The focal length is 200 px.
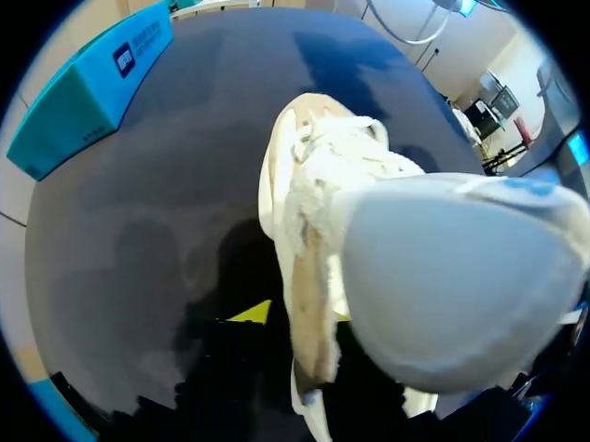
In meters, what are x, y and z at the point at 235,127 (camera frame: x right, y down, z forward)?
(-0.063, -0.100, 0.187)

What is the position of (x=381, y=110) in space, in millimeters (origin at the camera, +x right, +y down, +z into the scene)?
(126, -161, 233)

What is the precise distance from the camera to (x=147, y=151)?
16.7 cm

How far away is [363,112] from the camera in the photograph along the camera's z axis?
0.223 metres

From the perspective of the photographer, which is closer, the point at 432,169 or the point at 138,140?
the point at 138,140

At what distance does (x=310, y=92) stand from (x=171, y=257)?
24.9cm

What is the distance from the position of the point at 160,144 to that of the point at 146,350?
0.704ft

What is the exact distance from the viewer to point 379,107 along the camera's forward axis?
0.234 meters

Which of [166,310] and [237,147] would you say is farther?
[237,147]

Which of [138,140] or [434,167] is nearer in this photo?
[138,140]

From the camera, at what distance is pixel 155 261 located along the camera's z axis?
0.140 metres

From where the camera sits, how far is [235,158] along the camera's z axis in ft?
0.580

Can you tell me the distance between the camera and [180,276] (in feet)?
0.462

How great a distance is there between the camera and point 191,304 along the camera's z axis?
0.136m

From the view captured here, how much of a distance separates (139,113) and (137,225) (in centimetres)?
17.5

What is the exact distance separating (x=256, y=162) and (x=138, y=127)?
18.1cm

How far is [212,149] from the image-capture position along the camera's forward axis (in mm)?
177

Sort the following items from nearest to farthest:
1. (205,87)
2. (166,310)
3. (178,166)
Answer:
(166,310) → (178,166) → (205,87)

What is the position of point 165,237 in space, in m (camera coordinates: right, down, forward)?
(-0.115, 0.014, 0.147)

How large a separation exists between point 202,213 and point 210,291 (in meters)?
0.067

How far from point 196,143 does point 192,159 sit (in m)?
0.020

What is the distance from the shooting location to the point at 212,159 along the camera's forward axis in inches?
6.83

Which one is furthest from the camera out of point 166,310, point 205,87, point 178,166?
point 205,87
